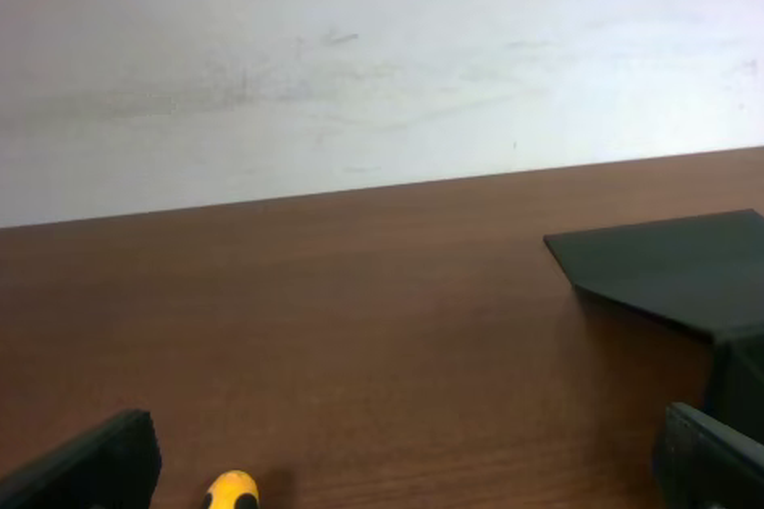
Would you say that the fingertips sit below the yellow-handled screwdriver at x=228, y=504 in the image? No.
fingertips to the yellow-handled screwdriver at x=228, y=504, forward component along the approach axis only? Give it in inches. About 3.7 in.
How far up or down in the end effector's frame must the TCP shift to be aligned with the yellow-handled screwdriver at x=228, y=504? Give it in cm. Down: 14.0 cm.
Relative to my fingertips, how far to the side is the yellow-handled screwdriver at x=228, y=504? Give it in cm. Left: 8.3 cm.
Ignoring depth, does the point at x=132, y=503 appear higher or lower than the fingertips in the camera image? Lower.
